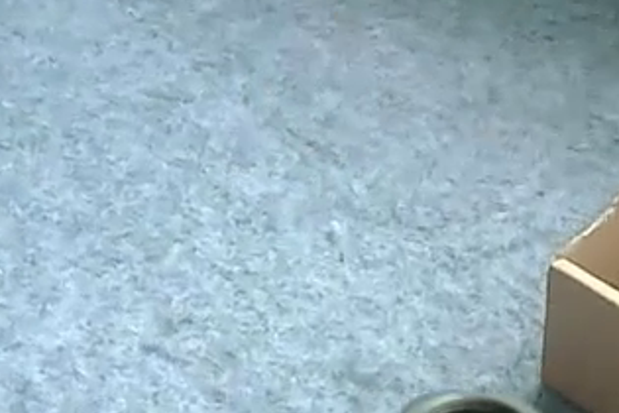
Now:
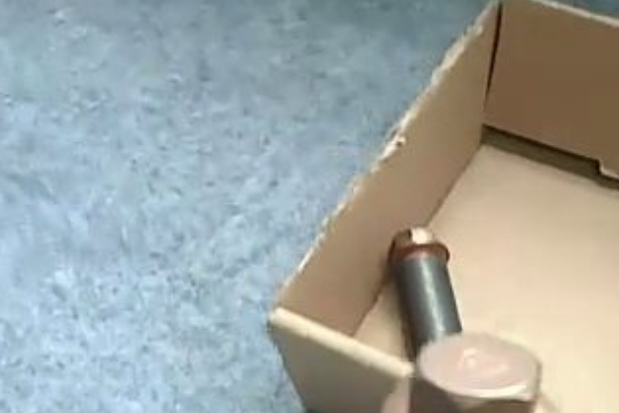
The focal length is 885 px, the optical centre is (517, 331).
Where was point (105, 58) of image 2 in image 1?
[408, 70]
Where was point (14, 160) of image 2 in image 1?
[315, 131]
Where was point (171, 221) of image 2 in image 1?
[442, 204]
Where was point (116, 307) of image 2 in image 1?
[380, 261]
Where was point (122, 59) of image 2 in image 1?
[423, 74]
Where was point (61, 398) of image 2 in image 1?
[316, 322]
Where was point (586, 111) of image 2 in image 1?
out of view
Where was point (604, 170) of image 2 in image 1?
out of view
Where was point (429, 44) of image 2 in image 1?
out of view
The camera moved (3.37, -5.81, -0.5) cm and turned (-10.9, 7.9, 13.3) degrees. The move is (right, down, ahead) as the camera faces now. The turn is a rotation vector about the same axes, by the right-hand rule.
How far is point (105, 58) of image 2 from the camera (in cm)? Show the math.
Same point in image 1: (408, 70)
Lens distortion: small
Without the rotation = (408, 70) rotated by (10.9, -7.9, -13.3) degrees = (183, -85)
Parallax in y = -85 - 58 = -143 px
Pixels from centre = -85 - 331 = -416 px
Depth = (focal length * move down - pixels from centre * move ahead) / parallax = (885 * (-5.81) - (-416) * (-0.5)) / (-143) = (-5141.85 - 208) / (-143) = -5349.85 / (-143) = 37.4 cm
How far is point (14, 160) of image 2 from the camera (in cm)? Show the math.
Same point in image 1: (315, 131)
Lens distortion: small
Without the rotation = (315, 131) rotated by (10.9, -7.9, -13.3) degrees = (99, 5)
Parallax in y = 5 - 160 = -155 px
Pixels from centre = 5 - 331 = -326 px
Depth = (focal length * move down - pixels from centre * move ahead) / parallax = (885 * (-5.81) - (-326) * (-0.5)) / (-155) = (-5141.85 - 163) / (-155) = -5304.85 / (-155) = 34.2 cm
